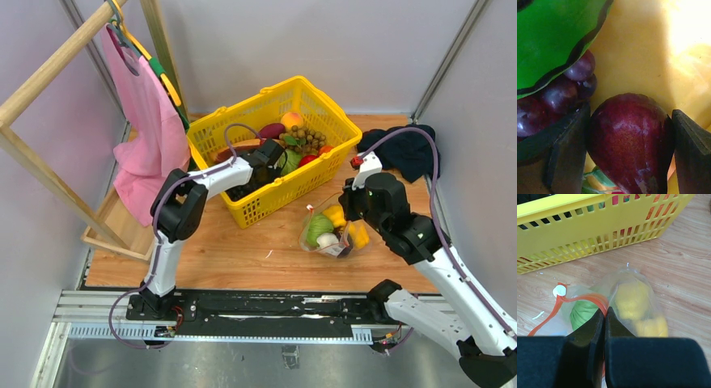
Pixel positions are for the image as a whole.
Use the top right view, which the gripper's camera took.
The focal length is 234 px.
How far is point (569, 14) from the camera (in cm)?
8.6
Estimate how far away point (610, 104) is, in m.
0.127
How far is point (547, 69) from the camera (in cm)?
9.8
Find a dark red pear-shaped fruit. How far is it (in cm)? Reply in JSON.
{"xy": [630, 147], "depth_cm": 11.5}
